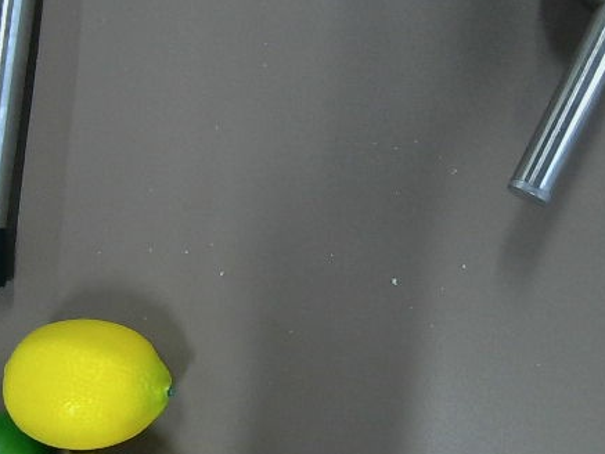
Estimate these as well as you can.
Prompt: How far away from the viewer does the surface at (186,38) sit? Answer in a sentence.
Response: The surface at (186,38) is at a depth of 371 mm.

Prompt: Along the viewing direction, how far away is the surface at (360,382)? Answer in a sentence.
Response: Judging by eye, the surface at (360,382) is 342 mm from the camera.

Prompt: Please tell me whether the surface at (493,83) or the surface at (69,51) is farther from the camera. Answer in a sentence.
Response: Of the pair the surface at (493,83) and the surface at (69,51), the one farther out is the surface at (69,51).

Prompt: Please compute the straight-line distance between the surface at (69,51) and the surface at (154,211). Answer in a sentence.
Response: Taking depth into account, the surface at (69,51) and the surface at (154,211) are 111 mm apart.

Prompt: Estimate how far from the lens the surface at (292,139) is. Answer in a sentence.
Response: The camera sees the surface at (292,139) at a depth of 354 mm.

